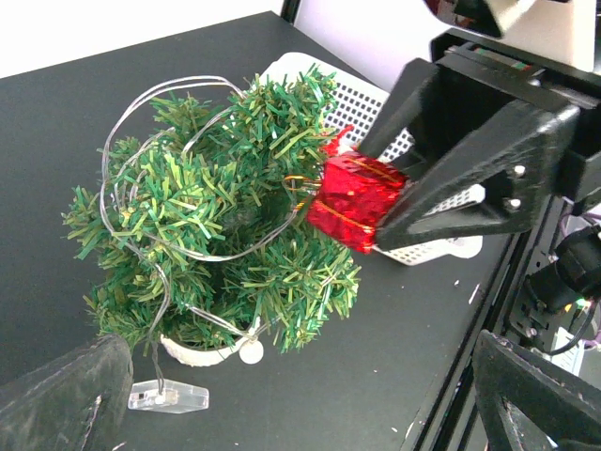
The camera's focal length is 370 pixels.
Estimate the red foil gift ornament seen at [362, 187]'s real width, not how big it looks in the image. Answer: approx. 0.031 m
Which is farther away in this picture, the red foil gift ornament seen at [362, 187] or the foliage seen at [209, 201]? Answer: the foliage
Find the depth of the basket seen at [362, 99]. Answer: approx. 0.601 m
